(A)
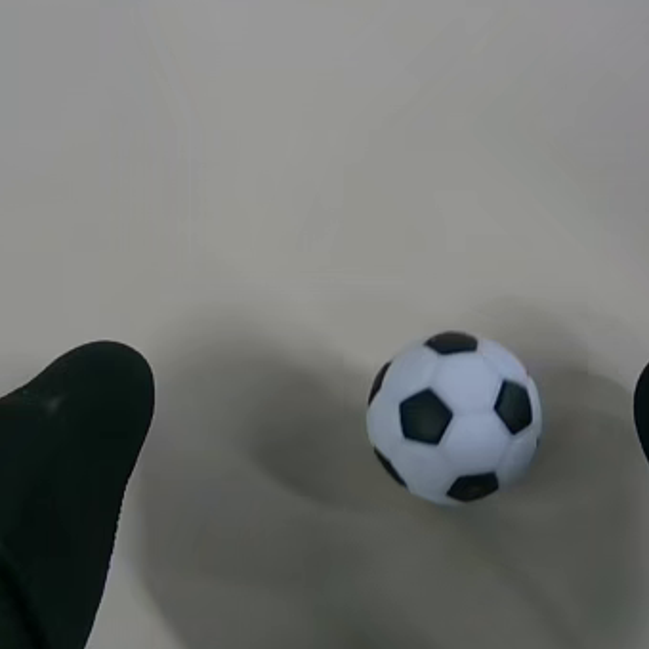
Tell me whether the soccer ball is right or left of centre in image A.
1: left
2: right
2
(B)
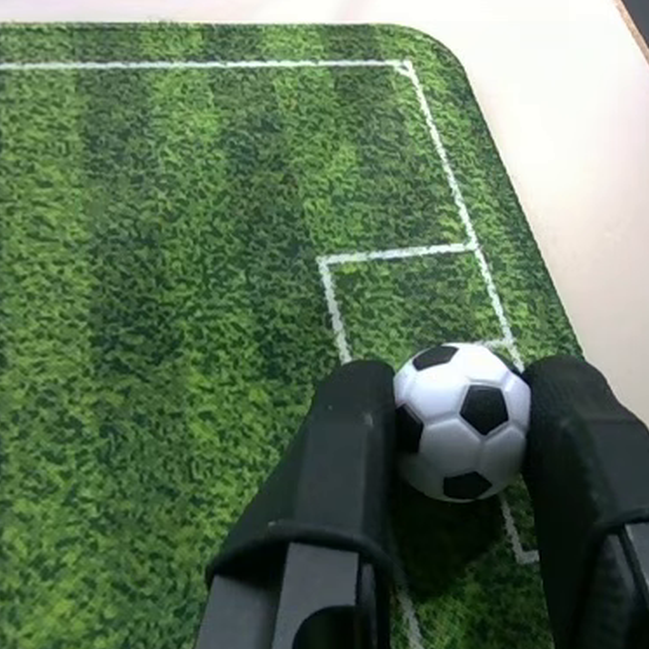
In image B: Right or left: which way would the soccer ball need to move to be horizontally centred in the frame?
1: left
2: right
1
